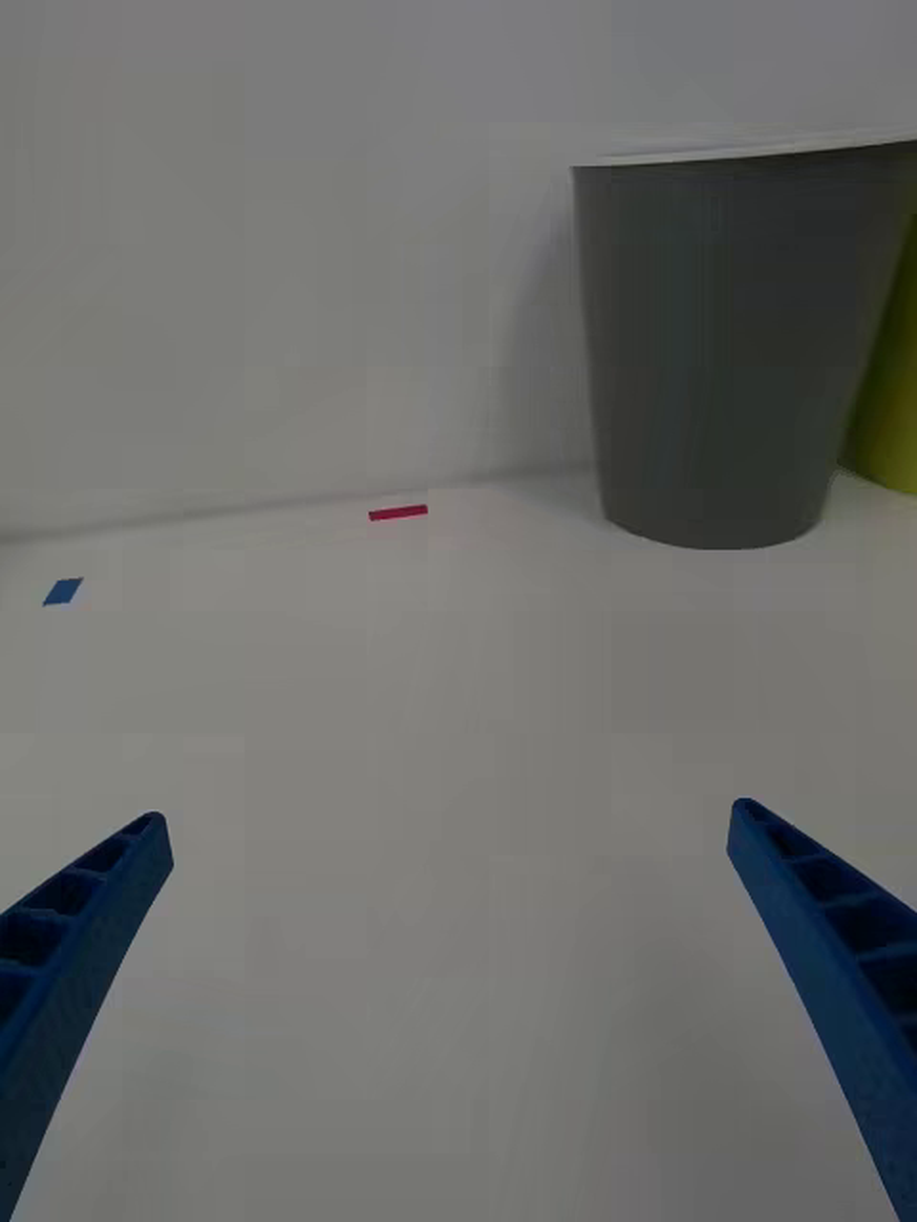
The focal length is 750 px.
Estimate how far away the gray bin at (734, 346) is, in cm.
44.8
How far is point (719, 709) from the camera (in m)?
0.36
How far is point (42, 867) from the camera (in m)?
0.31
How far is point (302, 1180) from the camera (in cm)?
20.3
